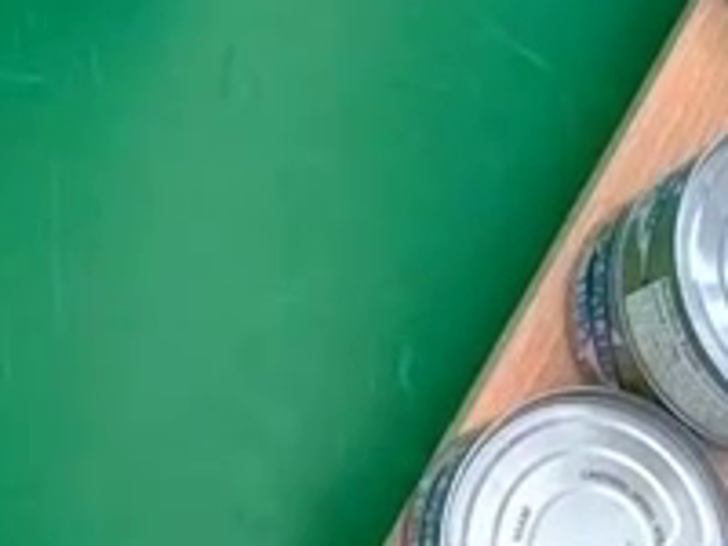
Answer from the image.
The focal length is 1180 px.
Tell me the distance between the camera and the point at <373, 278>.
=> 37.1 cm
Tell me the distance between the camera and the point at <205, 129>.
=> 36.7 cm
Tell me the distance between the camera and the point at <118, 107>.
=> 36.1 cm
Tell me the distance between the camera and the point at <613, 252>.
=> 31.4 cm
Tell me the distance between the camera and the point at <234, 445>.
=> 34.3 cm
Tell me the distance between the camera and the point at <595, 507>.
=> 29.1 cm
